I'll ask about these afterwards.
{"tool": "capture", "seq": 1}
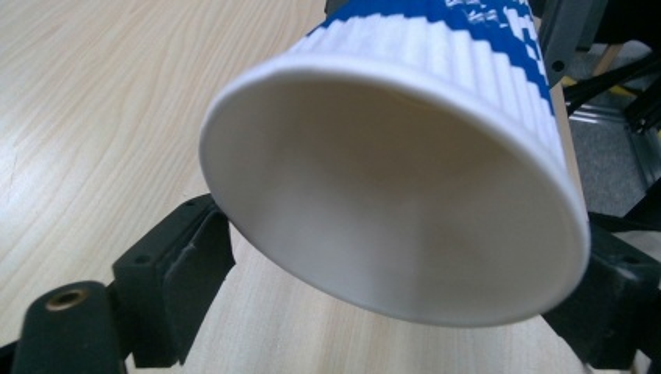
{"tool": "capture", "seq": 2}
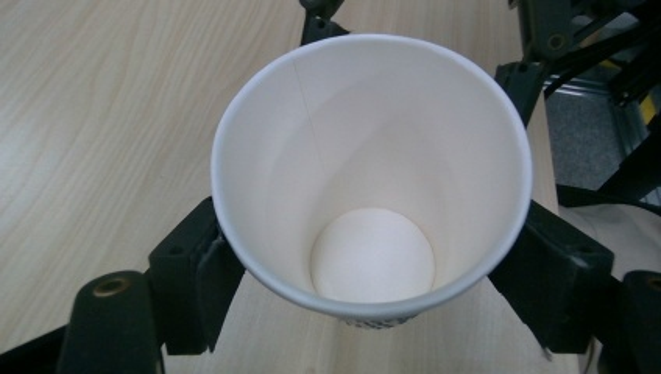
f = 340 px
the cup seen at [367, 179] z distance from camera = 0.136 m
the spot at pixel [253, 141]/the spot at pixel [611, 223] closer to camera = the spot at pixel [253, 141]
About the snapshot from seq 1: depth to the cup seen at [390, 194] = 0.105 m
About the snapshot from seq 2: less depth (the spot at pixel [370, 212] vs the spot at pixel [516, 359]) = the spot at pixel [370, 212]
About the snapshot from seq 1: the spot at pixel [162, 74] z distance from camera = 0.301 m
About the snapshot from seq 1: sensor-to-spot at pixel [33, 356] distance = 0.051 m
